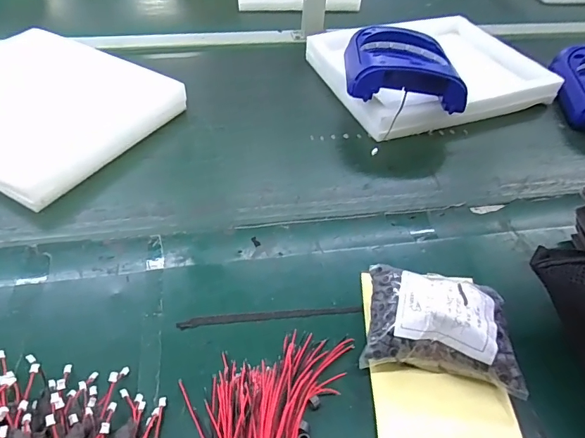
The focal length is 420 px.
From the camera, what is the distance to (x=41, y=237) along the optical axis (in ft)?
1.570

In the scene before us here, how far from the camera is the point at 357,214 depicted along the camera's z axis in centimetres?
53.0

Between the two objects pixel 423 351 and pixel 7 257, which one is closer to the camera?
pixel 423 351

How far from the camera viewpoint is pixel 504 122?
676 mm

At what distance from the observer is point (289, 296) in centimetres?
44.0

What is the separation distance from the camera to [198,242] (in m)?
0.481

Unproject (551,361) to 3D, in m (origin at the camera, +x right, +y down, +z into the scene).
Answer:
(0.246, 0.136, 0.404)

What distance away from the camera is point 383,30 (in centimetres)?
69.9

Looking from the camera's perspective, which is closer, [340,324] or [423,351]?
[423,351]

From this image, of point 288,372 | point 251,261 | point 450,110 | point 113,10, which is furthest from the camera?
point 113,10

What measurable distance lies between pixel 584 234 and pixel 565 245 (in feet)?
0.085

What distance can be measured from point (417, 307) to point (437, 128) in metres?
0.354

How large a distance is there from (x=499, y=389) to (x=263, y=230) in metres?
0.286

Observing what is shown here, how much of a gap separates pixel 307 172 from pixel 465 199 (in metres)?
0.213

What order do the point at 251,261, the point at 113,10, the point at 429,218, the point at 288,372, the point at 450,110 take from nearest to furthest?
the point at 288,372, the point at 251,261, the point at 429,218, the point at 450,110, the point at 113,10

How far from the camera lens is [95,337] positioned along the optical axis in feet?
1.290

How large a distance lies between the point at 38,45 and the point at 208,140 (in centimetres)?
34.5

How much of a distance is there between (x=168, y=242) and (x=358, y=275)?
0.218m

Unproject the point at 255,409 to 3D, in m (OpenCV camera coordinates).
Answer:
(-0.030, 0.158, 0.345)

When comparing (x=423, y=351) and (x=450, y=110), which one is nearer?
(x=423, y=351)

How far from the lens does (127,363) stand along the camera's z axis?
1.238ft

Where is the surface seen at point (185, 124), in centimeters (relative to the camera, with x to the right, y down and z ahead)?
(-16.6, -14.6, 64.9)

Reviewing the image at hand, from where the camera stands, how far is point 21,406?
1.043 feet
